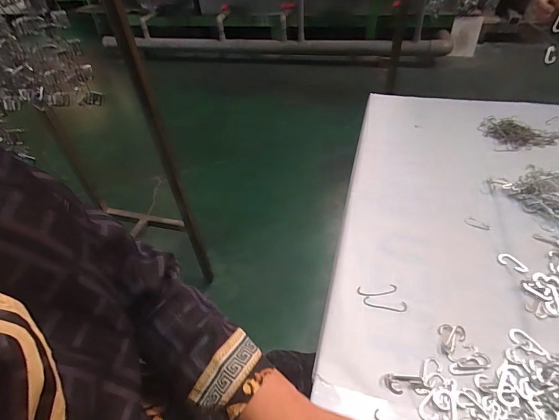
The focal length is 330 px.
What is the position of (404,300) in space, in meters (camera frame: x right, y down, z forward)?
(0.163, 0.118, 0.439)

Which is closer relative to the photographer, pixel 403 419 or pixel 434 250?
pixel 403 419

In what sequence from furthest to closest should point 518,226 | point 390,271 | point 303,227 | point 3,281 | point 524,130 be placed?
1. point 303,227
2. point 524,130
3. point 518,226
4. point 390,271
5. point 3,281

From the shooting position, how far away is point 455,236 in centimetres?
51.2

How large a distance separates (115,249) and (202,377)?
0.14 metres

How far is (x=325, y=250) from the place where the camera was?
1.61 m

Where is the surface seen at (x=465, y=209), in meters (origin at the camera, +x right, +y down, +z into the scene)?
(0.309, 0.000, 0.557)

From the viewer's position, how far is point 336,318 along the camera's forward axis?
42.5cm

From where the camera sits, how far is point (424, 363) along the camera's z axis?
1.241 feet

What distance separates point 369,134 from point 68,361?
0.66 metres

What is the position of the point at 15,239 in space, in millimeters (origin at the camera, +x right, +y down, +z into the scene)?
(-162, 18, 206)

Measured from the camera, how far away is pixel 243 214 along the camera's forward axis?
77.14 inches

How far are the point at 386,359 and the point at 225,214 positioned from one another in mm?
1548

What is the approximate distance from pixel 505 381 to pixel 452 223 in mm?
240

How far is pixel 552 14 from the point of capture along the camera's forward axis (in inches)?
32.69

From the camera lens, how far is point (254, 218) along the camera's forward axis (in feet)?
6.33

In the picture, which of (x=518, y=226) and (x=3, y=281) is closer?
(x=3, y=281)

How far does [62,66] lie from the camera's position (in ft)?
2.41

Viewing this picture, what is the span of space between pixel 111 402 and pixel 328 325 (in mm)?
252

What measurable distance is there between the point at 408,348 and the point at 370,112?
1.906 ft

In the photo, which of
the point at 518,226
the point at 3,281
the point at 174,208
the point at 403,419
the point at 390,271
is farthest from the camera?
the point at 174,208

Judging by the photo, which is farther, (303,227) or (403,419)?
(303,227)

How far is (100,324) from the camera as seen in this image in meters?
0.25
